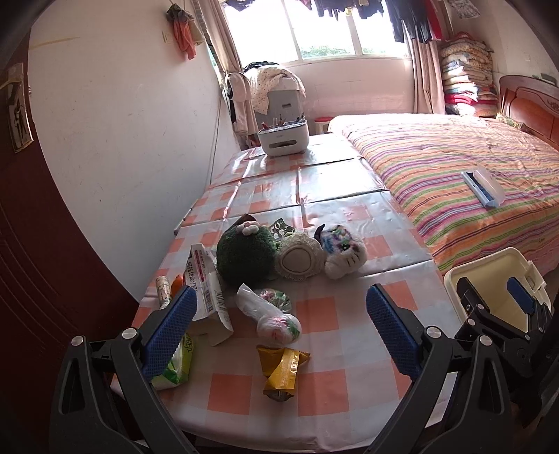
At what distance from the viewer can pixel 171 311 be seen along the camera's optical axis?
8.5 centimetres

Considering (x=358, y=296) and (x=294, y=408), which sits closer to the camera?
(x=294, y=408)

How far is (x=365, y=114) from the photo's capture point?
2.354 meters

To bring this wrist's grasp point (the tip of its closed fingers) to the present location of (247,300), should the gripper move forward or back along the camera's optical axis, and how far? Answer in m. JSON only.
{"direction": "forward", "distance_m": 0.112}

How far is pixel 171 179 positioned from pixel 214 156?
0.446m

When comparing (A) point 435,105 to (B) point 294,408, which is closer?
(B) point 294,408

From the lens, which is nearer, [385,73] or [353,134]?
[353,134]

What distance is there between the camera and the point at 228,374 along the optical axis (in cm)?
22.8

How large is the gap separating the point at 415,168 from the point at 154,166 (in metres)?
0.916

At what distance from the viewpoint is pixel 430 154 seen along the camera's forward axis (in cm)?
58.8

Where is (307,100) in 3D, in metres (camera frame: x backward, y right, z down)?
(-2.319, 0.341, -1.610)

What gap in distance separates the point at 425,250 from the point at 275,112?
206.1cm

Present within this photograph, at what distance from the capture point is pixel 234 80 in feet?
4.472

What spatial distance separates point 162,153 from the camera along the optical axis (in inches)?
30.03

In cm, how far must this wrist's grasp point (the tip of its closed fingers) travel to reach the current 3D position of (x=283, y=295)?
16.7

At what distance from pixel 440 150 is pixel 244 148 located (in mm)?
1620

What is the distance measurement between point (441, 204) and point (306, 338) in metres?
0.402

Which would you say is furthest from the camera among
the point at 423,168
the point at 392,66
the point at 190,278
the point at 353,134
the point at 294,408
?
the point at 392,66

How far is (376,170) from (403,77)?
2555 mm

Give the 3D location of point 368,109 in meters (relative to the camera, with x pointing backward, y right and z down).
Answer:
(-2.312, 1.144, -1.557)

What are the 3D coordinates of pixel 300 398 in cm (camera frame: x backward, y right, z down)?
(-18.7, 2.3, 19.1)

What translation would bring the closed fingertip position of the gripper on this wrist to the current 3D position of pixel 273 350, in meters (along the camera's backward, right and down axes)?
(-0.084, -0.008, 0.101)

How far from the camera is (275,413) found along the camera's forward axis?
177 mm

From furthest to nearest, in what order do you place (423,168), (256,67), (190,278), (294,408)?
(256,67)
(423,168)
(190,278)
(294,408)

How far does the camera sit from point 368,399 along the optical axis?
0.166 metres

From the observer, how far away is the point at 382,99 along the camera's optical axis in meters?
2.189

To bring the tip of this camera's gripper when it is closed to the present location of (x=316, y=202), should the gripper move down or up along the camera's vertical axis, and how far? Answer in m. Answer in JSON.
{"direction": "up", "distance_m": 0.100}
